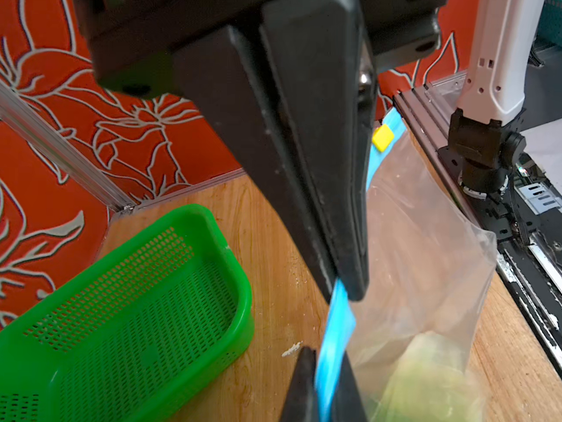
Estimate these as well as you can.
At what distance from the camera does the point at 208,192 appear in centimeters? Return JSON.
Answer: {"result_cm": 68.9}
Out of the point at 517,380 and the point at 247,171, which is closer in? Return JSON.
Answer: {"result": "point at 247,171"}
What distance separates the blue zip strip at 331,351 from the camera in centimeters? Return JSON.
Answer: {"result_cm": 8.3}
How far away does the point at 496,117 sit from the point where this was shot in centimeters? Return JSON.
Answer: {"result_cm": 30.4}
